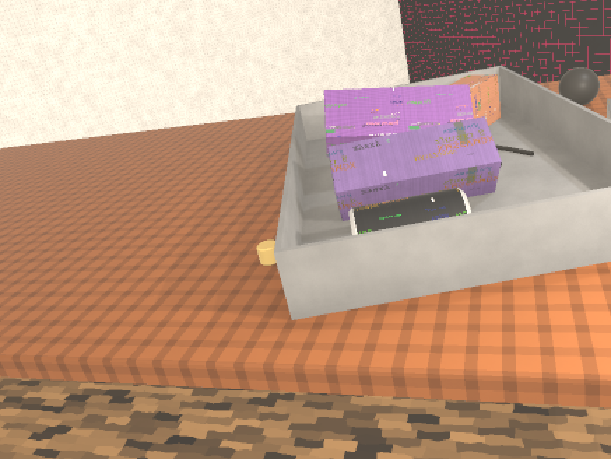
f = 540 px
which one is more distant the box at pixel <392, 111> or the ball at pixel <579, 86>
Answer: the ball
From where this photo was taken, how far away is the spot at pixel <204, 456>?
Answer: 149.0 cm
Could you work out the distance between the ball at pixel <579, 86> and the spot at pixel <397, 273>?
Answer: 60.4 cm
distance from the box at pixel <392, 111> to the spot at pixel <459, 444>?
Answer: 93.2 cm
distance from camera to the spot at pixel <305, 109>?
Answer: 103.6 cm
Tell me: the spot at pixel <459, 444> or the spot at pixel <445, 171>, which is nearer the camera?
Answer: the spot at pixel <445, 171>
